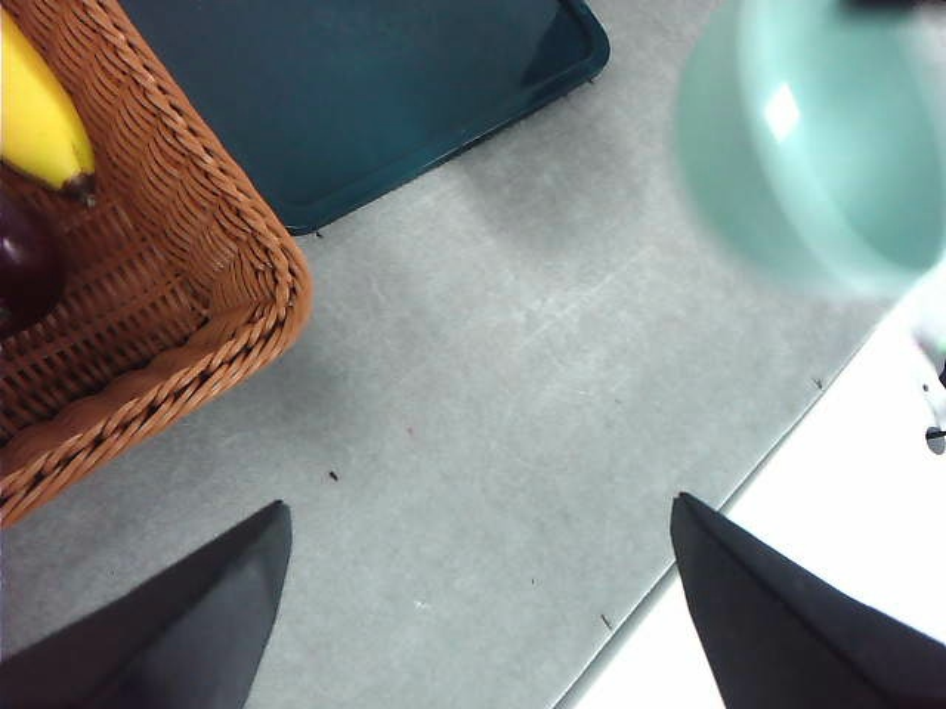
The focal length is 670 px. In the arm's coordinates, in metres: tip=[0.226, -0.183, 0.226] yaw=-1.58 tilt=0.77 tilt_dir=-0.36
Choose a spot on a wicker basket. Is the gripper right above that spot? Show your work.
Wicker basket: pixel (194, 296)
Spot straight below the gripper: (344, 570)
Offset right in the picture ≈ -0.077 m
Offset up in the picture ≈ 0.115 m
Picture right, in the arm's axes = (cos(yaw), sin(yaw)) = (cos(-1.58), sin(-1.58)) = (-0.009, -1.000)
Picture up, in the arm's axes = (-sin(yaw), cos(yaw)) = (1.000, -0.009)
Move = offset right × picture right + offset up × picture up = -0.077 × (-0.009, -1.000) + 0.115 × (1.000, -0.009) = (0.116, 0.076) m
Target = tip + move = (0.226, -0.183) + (0.116, 0.076) = (0.342, -0.107) m
Distance to move = √(0.116² + 0.076²) = 0.139 m
Lined up (within 0.02 m)? 0.139 ≥ 0.02, so no
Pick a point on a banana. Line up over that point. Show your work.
Banana: pixel (37, 117)
Spot straight below the gripper: (344, 570)
Offset right in the picture ≈ -0.136 m
Offset up in the picture ≈ 0.161 m
Picture right, in the arm's axes = (cos(yaw), sin(yaw)) = (cos(-1.58), sin(-1.58)) = (-0.009, -1.000)
Picture up, in the arm's axes = (-sin(yaw), cos(yaw)) = (1.000, -0.009)
Move = offset right × picture right + offset up × picture up = -0.136 × (-0.009, -1.000) + 0.161 × (1.000, -0.009) = (0.162, 0.135) m
Target = tip + move = (0.226, -0.183) + (0.162, 0.135) = (0.388, -0.048) m
Distance to move = √(0.162² + 0.135²) = 0.211 m
Lined up already (within 0.02 m)? 0.211 ≥ 0.02, so no
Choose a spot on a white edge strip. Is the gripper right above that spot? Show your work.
White edge strip: pixel (828, 562)
Spot straight below the gripper: (344, 570)
Offset right in the picture ≈ 0.290 m
Offset up in the picture ≈ 0.009 m
Picture right, in the arm's axes = (cos(yaw), sin(yaw)) = (cos(-1.58), sin(-1.58)) = (-0.009, -1.000)
Picture up, in the arm's axes = (-sin(yaw), cos(yaw)) = (1.000, -0.009)
Move = offset right × picture right + offset up × picture up = 0.290 × (-0.009, -1.000) + 0.009 × (1.000, -0.009) = (0.006, -0.290) m
Target = tip + move = (0.226, -0.183) + (0.006, -0.290) = (0.232, -0.473) m
Distance to move = √(0.006² + (-0.290)²) = 0.290 m
Lined up (within 0.02 m)? 0.290 ≥ 0.02, so no
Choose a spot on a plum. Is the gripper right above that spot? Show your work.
Plum: pixel (22, 269)
Spot straight below the gripper: (344, 570)
Offset right in the picture ≈ -0.128 m
Offset up in the picture ≈ 0.098 m
Picture right, in the arm's axes = (cos(yaw), sin(yaw)) = (cos(-1.58), sin(-1.58)) = (-0.009, -1.000)
Picture up, in the arm's axes = (-sin(yaw), cos(yaw)) = (1.000, -0.009)
Move = offset right × picture right + offset up × picture up = -0.128 × (-0.009, -1.000) + 0.098 × (1.000, -0.009) = (0.099, 0.127) m
Target = tip + move = (0.226, -0.183) + (0.099, 0.127) = (0.325, -0.056) m
Distance to move = √(0.099² + 0.127²) = 0.161 m
Lined up (within 0.02 m)? 0.161 ≥ 0.02, so no
